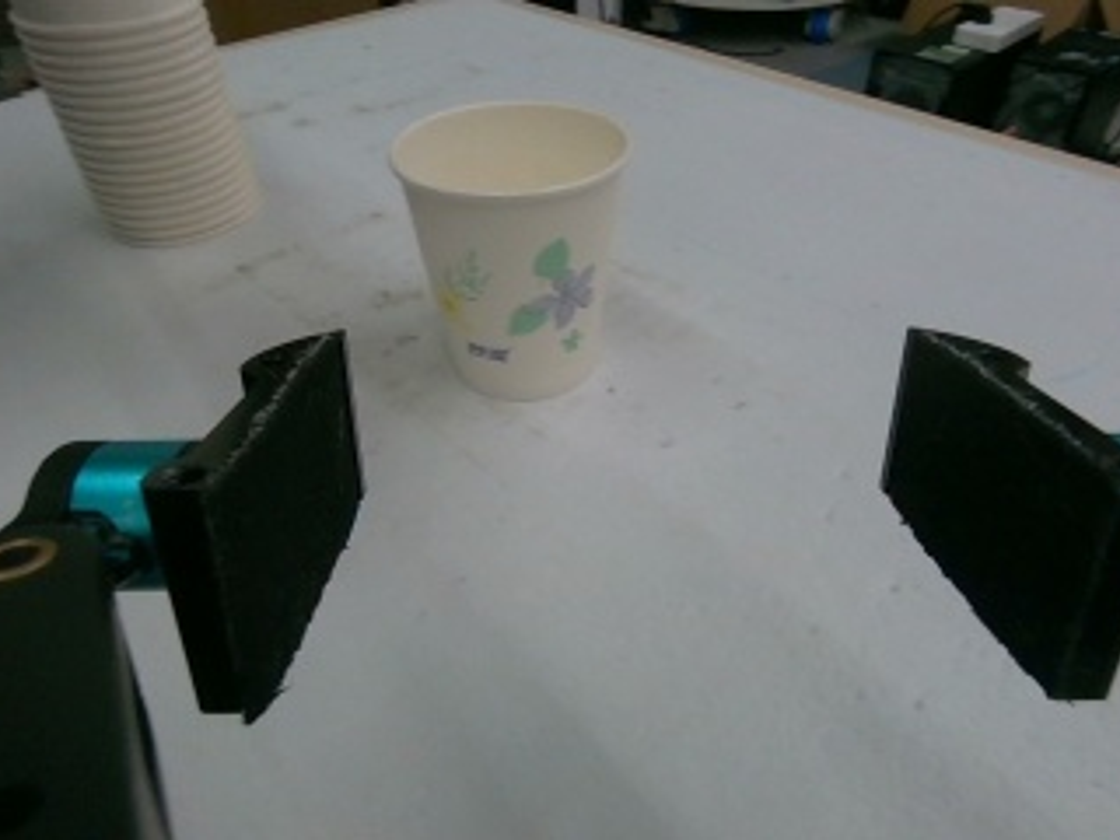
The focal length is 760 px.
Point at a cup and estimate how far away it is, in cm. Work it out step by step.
Location: (509, 166)
Opposite edges: (509, 103), (509, 397)
Apparent size = 397 - 103 = 294 px
True size: about 9.9 cm
Distance = focal length * true size / apparent size = 760 * 9.9 / 294 = 25.6 cm
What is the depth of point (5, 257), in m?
0.350
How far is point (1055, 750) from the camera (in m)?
0.171
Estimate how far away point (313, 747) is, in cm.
17.5
